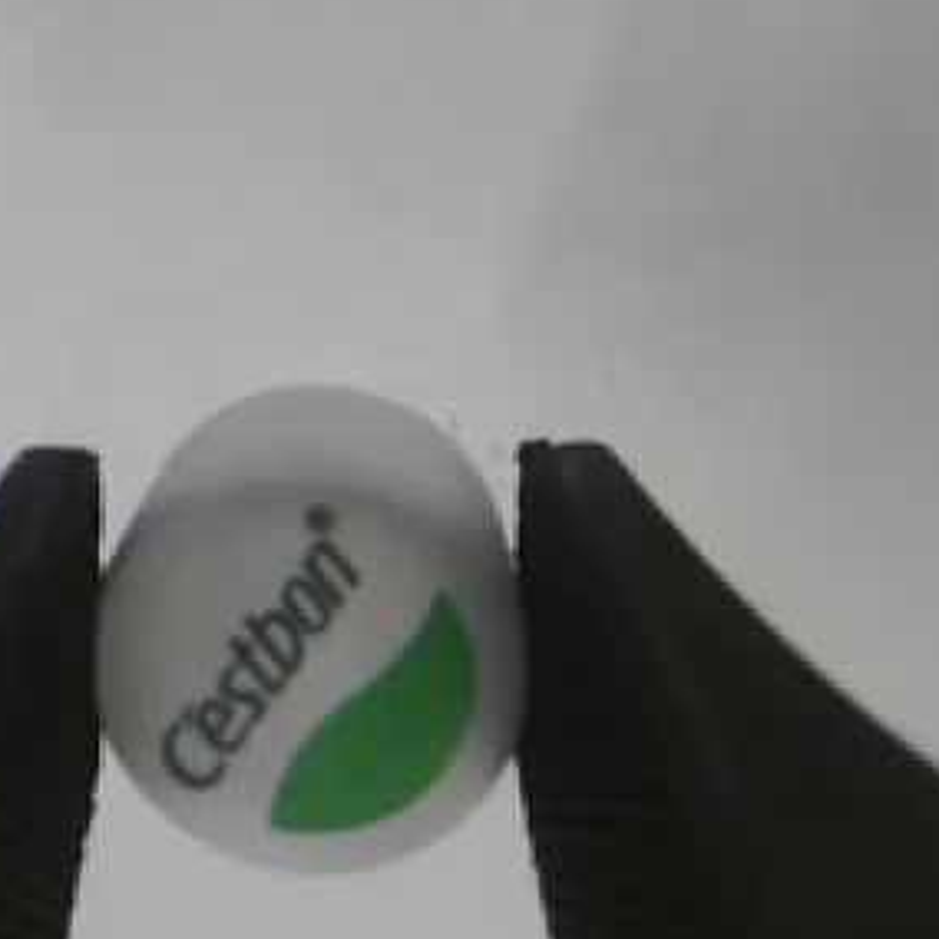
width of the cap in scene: 28 millimetres
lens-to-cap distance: 106 millimetres
